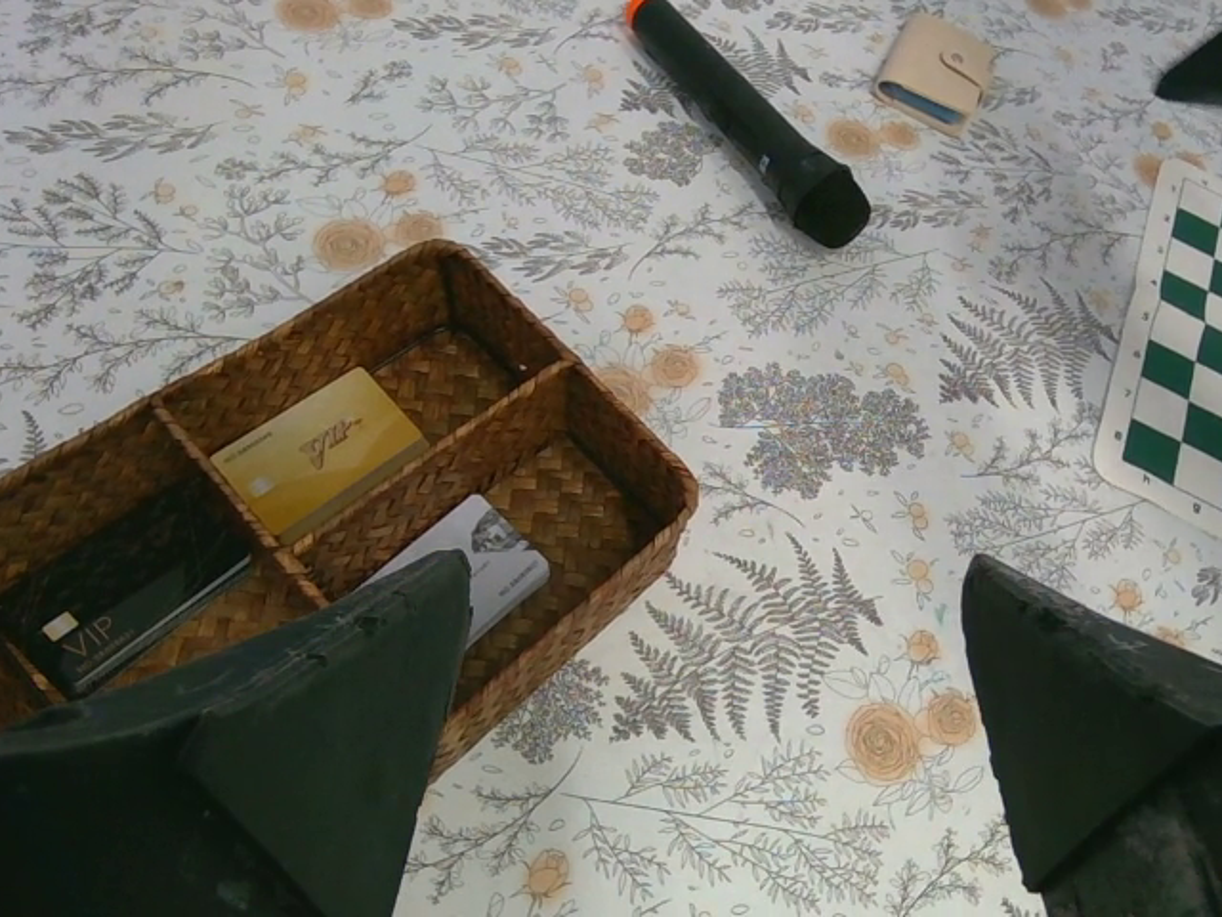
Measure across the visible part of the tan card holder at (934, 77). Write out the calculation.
Actual size ≈ 8.0 cm
Opposite edges: (892, 50), (985, 96)
Size in pixels = √((985 − 892)² + (96 − 50)²) = 104 px
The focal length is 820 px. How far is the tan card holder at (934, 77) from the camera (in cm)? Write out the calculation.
Distance from the camera = focal length × actual size / size in pixels = 820 × 8.0 / 104 = 63.1 cm
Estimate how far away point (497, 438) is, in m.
0.39
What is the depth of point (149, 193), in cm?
46.8
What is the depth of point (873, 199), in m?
0.58
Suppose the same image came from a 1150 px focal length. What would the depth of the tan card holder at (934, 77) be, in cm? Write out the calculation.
Distance from the camera = focal length × actual size / size in pixels = 1150 × 8.0 / 104 = 88.5 cm
